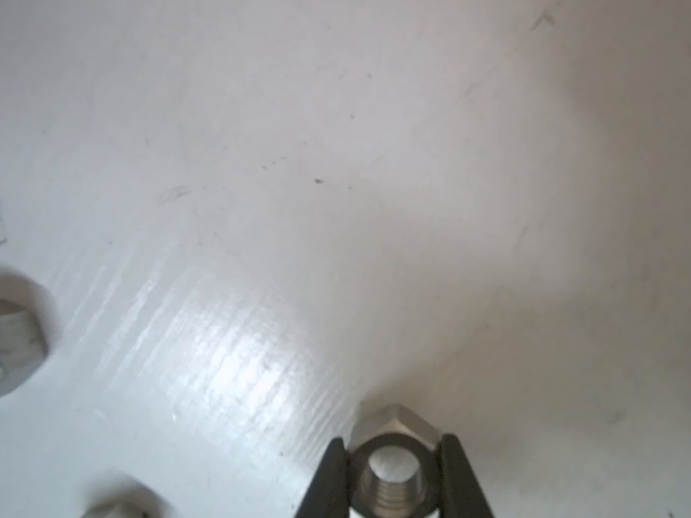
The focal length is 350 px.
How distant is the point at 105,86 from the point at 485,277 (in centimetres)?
11.0

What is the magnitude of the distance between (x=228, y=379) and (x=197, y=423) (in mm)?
15

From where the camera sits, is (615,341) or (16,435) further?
(16,435)

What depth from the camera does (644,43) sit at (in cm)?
8.3

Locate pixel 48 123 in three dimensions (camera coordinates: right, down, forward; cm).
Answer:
(-7.5, -3.3, 10.2)

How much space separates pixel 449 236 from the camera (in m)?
0.09

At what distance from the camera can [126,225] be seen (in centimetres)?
10.3

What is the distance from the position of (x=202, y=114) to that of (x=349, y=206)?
1.72 inches

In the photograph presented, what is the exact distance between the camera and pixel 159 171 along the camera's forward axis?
0.10 meters

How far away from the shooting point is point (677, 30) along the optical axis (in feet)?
0.27

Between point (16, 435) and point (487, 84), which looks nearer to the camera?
point (487, 84)

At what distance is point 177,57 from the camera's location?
0.315 feet

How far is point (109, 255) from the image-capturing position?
10.4 cm

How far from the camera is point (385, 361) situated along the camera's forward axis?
101 millimetres

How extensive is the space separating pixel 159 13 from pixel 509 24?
89 mm

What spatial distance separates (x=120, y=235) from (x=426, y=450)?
95 millimetres

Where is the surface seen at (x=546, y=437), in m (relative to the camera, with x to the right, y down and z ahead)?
(0.060, 0.050, 0.099)

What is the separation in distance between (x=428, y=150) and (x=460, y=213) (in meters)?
0.02

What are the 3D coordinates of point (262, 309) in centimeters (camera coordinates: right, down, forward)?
(-2.2, 1.3, 10.2)

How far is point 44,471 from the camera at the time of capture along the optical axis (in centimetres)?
11.5
